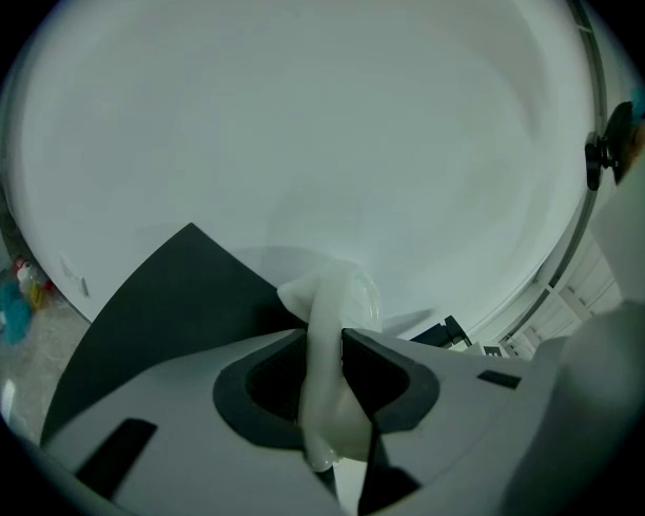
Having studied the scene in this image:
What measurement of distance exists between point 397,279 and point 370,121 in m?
0.185

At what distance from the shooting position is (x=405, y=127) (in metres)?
0.103

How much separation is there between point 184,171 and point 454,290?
0.429 meters

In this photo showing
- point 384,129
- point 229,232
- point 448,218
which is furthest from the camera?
point 448,218

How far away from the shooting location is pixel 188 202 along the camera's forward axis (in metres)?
0.113

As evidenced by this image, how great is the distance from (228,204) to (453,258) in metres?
0.296

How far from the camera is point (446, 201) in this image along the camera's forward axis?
0.486 ft

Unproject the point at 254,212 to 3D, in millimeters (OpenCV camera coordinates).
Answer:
(-60, -40, 130)

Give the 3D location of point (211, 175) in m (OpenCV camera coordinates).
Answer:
(-0.091, -0.067, 0.106)

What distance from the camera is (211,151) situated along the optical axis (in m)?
0.095

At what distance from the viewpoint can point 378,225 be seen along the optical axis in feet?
0.509

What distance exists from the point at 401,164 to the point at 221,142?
5.96 inches

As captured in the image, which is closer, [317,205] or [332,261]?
[317,205]

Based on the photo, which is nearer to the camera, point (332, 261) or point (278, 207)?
point (278, 207)

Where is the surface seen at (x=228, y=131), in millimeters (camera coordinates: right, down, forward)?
(-71, -96, 90)

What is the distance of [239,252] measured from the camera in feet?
0.492

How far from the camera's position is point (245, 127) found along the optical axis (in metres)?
0.091

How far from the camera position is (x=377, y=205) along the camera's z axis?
0.143m

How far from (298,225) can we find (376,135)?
0.338 ft

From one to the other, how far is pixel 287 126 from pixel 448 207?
18.7 cm

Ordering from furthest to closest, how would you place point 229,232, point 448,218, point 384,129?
point 448,218 > point 229,232 > point 384,129

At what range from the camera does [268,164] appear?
0.361 ft

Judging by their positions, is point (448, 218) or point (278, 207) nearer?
point (278, 207)
